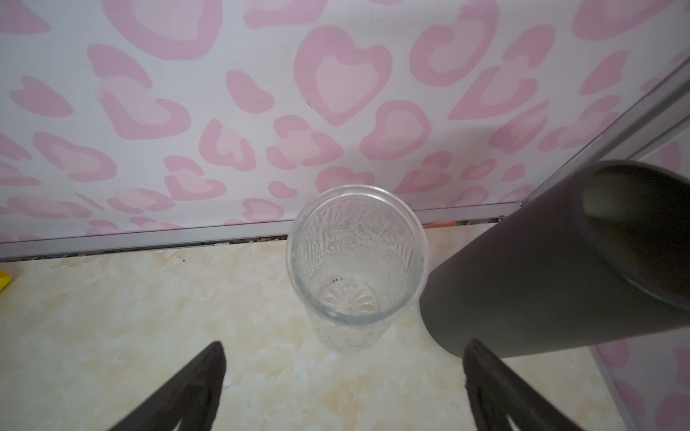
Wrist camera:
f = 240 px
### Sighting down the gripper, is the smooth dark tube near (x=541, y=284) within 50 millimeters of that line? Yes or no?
No.

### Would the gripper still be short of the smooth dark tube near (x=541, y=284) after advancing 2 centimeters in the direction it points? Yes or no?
Yes.

